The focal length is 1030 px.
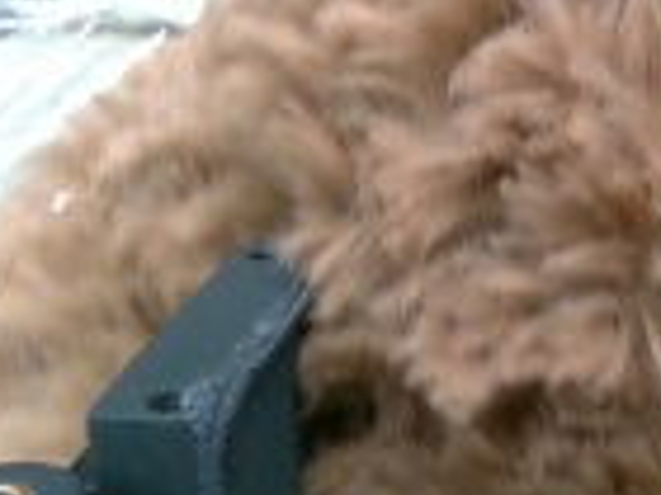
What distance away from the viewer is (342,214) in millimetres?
89

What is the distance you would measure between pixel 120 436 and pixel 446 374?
0.073 feet

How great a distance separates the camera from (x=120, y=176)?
10.5 centimetres

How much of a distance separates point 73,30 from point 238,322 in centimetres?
34.4

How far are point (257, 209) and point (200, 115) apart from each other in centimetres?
1.1

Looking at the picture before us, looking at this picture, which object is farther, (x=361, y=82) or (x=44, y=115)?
(x=44, y=115)

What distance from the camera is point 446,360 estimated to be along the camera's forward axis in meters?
0.078

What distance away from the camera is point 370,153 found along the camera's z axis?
0.289 feet

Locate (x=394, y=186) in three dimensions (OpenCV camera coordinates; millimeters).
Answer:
(5, -5, 84)

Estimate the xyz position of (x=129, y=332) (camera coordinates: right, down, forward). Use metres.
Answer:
(-0.018, 0.008, 0.103)

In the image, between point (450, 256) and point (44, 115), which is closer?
point (450, 256)

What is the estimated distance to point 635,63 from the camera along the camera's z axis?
0.250ft

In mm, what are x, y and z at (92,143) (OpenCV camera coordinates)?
(-23, -11, 113)

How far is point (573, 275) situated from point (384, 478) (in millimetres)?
23

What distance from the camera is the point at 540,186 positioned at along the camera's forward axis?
7.7cm

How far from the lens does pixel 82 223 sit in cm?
10.7

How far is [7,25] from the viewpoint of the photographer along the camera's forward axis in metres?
0.431

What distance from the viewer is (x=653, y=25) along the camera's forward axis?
0.079m

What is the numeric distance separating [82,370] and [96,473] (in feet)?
0.108

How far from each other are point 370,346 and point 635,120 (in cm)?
2.7
